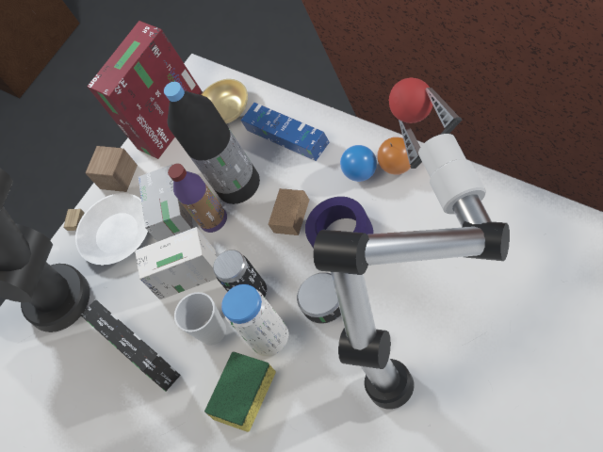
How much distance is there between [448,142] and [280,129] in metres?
0.456

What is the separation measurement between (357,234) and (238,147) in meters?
0.541

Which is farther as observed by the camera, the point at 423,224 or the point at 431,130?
the point at 431,130

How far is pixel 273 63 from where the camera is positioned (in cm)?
314.1

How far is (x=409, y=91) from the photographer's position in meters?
1.718

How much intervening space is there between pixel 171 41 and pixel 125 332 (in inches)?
64.52

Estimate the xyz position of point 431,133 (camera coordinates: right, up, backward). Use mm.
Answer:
(330, 236, -2743)

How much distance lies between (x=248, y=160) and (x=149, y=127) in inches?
9.07

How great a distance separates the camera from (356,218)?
188.3 centimetres

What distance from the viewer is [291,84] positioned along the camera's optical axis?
308.1 centimetres

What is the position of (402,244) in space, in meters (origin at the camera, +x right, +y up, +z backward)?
(0.144, -0.026, -1.531)

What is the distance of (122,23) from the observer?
3.427 metres

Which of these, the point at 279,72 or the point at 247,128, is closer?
the point at 247,128

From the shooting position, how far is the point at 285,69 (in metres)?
3.115

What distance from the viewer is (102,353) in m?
1.971

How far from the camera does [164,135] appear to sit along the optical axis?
7.031 ft

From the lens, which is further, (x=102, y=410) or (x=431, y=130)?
(x=431, y=130)
